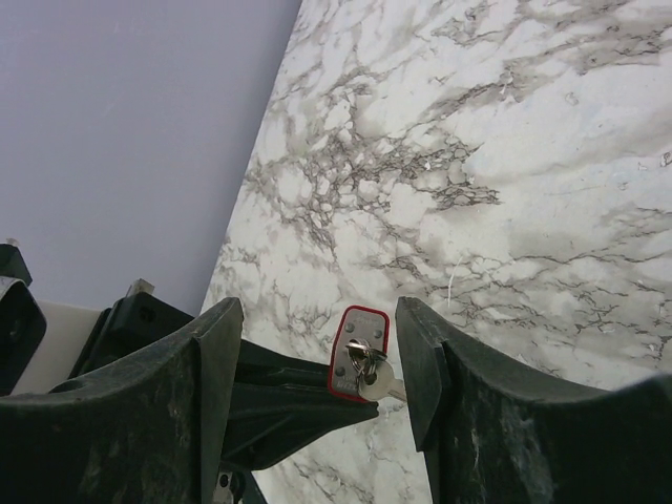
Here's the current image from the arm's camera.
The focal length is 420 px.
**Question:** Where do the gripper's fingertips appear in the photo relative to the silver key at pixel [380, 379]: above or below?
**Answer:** above

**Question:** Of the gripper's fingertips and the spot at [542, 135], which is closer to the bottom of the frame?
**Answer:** the gripper's fingertips

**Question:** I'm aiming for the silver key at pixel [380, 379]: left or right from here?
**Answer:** right

